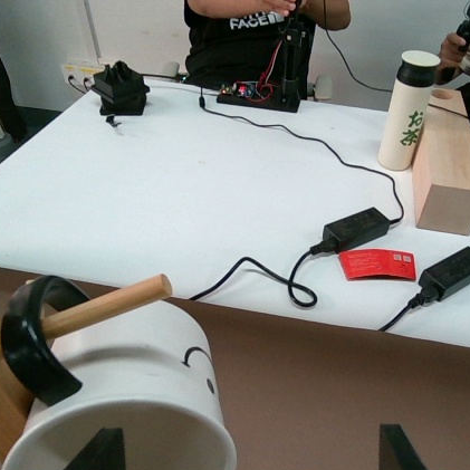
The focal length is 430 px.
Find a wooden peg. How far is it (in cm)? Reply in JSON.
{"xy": [105, 305], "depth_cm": 17.0}
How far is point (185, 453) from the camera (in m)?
0.213
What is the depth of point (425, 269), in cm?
64.1
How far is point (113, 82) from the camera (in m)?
0.920
